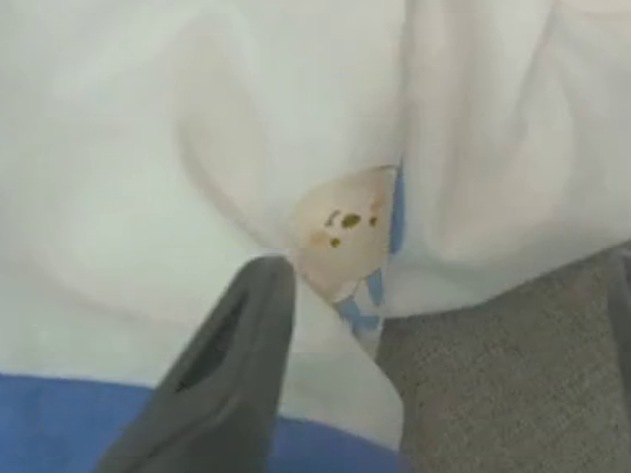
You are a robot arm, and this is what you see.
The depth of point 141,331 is 13.6cm.
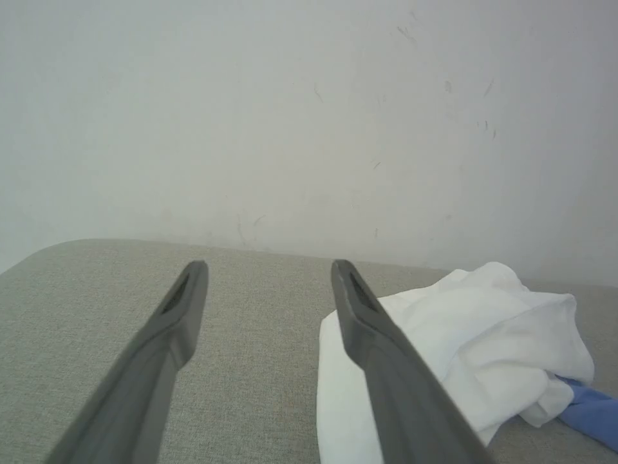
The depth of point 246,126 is 52.2cm.
